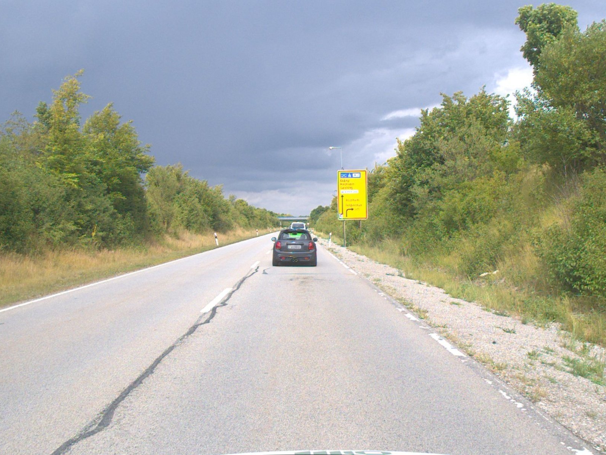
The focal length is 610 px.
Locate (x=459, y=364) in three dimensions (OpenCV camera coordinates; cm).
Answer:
(176, 146, 682)

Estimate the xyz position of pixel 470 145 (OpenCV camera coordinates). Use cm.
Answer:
(788, -369, 2866)

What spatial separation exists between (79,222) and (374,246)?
20831 millimetres

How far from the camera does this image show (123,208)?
1386 inches

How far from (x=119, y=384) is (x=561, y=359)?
17.6ft

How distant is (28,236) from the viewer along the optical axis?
871 inches

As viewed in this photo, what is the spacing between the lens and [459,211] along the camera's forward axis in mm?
25703

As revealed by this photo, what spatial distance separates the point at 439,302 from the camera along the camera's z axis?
517 inches

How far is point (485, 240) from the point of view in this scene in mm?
21747

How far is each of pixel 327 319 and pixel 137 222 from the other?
28956 mm

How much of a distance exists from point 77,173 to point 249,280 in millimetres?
15726

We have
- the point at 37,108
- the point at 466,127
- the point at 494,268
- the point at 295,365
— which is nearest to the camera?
the point at 295,365

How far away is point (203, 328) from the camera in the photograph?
918 cm

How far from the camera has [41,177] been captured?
26.9 metres

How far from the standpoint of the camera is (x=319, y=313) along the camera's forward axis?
10.9m

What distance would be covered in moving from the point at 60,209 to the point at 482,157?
18.9 meters

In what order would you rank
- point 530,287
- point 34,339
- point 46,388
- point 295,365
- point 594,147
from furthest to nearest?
point 594,147, point 530,287, point 34,339, point 295,365, point 46,388

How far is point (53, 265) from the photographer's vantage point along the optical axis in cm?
2052

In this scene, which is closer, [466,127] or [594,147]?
[594,147]

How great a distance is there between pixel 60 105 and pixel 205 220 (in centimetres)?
3997

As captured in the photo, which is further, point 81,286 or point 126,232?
point 126,232

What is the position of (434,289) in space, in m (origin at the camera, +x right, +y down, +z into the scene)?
(3.60, 1.61, 16.73)
